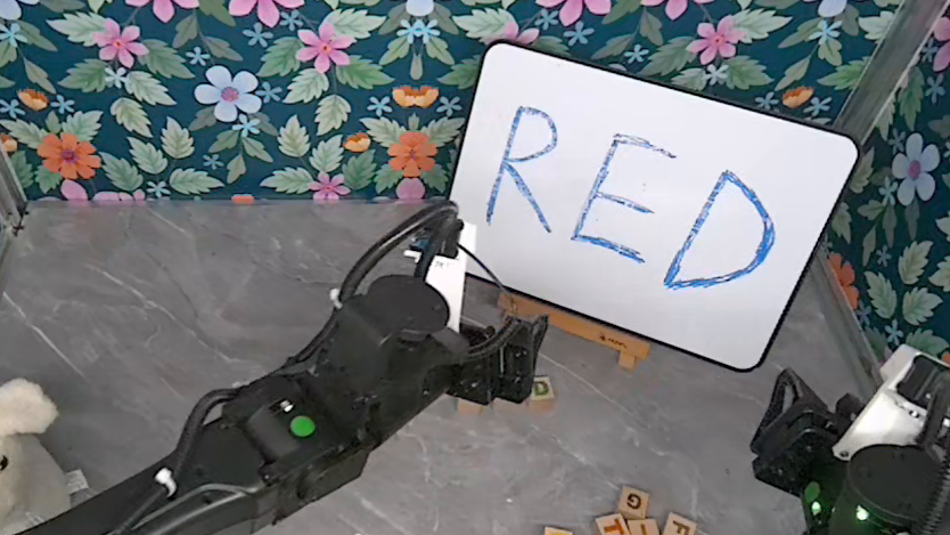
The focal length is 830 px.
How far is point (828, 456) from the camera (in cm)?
60.0
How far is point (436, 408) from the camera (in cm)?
101.9
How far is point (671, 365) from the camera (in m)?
1.045
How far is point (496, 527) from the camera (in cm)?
92.0
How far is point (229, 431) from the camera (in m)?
0.529
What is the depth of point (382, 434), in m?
0.576
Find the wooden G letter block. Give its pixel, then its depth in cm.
(633, 503), 90.6 cm
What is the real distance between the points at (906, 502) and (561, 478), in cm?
49.5
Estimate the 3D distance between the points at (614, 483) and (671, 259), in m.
0.267
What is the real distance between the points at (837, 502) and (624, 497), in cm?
40.8
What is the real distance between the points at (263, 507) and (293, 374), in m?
0.105
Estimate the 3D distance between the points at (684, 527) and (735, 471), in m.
0.127
